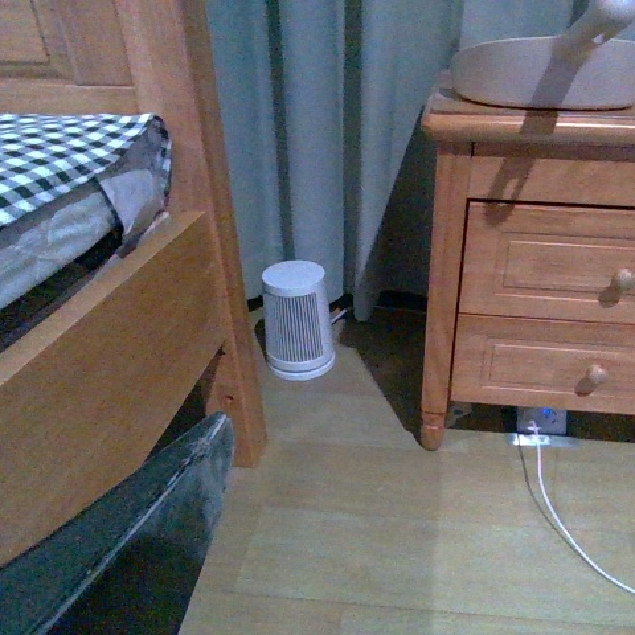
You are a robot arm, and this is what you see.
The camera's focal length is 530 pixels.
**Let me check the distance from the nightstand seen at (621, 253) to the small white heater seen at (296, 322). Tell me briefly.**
Estimated: 51.7 centimeters.

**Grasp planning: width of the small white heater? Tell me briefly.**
That'd be about 11.1 centimeters.

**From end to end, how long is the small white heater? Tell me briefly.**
21.4 centimeters or so.

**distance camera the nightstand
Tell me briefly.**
Somewhere near 62.1 centimeters.

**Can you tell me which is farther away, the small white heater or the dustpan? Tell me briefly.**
The small white heater lies farther out.

